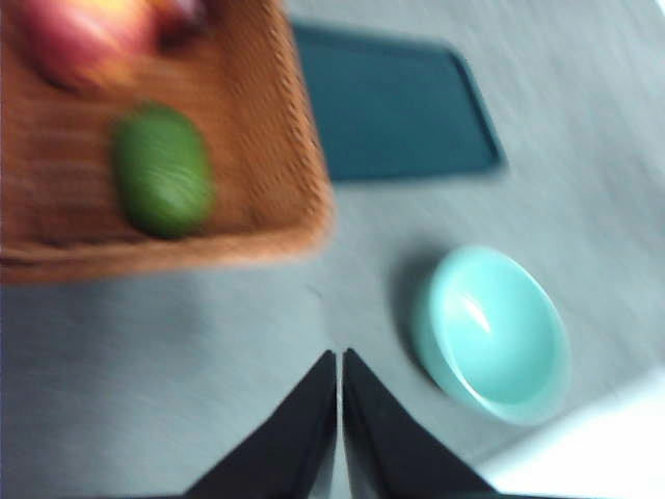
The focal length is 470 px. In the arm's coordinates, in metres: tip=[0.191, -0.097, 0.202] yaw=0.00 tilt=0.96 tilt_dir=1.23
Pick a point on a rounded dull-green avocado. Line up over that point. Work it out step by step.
Rounded dull-green avocado: pixel (161, 172)
Spot straight below the gripper: (201, 451)
Gap right in the image ≈ -0.054 m
Gap up in the image ≈ 0.129 m
Image right, in the arm's axes = (cos(yaw), sin(yaw)) = (cos(0.00), sin(0.00)) = (1.000, 0.000)
Image up, in the arm's axes = (-sin(yaw), cos(yaw)) = (0.000, 1.000)
Move = gap right × image right + gap up × image up = -0.054 × (1.000, 0.000) + 0.129 × (0.000, 1.000) = (-0.054, 0.129) m
New position = tip + move = (0.191, -0.097) + (-0.054, 0.129) = (0.137, 0.032) m
Length of the move = √((-0.054)² + 0.129²) = 0.140 m
Lined up to begin with (within 0.02 m)? 0.140 ≥ 0.02, so no
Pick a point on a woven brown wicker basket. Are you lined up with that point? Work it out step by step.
Woven brown wicker basket: pixel (296, 146)
Spot straight below the gripper: (201, 451)
Gap right in the image ≈ 0.021 m
Gap up in the image ≈ 0.176 m
Image right, in the arm's axes = (cos(yaw), sin(yaw)) = (cos(0.00), sin(0.00)) = (1.000, 0.000)
Image up, in the arm's axes = (-sin(yaw), cos(yaw)) = (0.000, 1.000)
Move = gap right × image right + gap up × image up = 0.021 × (1.000, 0.000) + 0.176 × (0.000, 1.000) = (0.021, 0.176) m
New position = tip + move = (0.191, -0.097) + (0.021, 0.176) = (0.212, 0.079) m
Length of the move = √(0.021² + 0.176²) = 0.177 m
Lined up (within 0.02 m)? 0.177 ≥ 0.02, so no
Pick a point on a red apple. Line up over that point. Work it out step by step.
Red apple: pixel (78, 47)
Spot straight below the gripper: (201, 451)
Gap right in the image ≈ -0.109 m
Gap up in the image ≈ 0.186 m
Image right, in the arm's axes = (cos(yaw), sin(yaw)) = (cos(0.00), sin(0.00)) = (1.000, 0.000)
Image up, in the arm's axes = (-sin(yaw), cos(yaw)) = (0.000, 1.000)
Move = gap right × image right + gap up × image up = -0.109 × (1.000, 0.000) + 0.186 × (0.000, 1.000) = (-0.109, 0.186) m
New position = tip + move = (0.191, -0.097) + (-0.109, 0.186) = (0.082, 0.089) m
Length of the move = √((-0.109)² + 0.186²) = 0.216 m
Lined up to begin with (within 0.02 m)? 0.216 ≥ 0.02, so no
